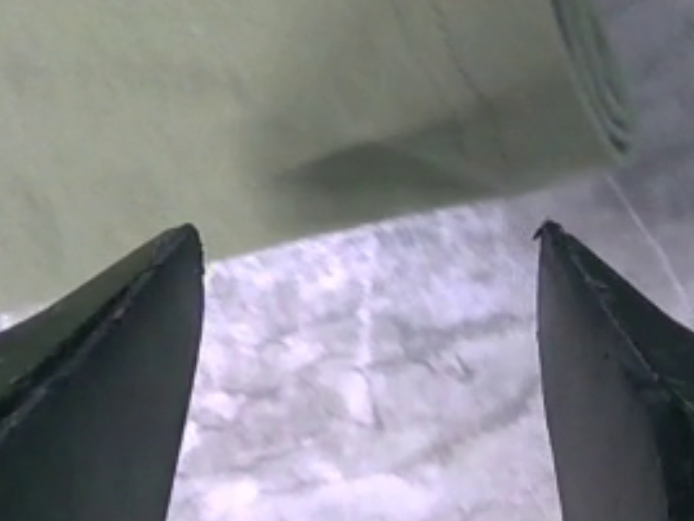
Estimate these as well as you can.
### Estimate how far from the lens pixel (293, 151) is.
170 mm

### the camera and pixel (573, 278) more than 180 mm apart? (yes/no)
no

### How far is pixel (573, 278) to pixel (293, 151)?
65 mm

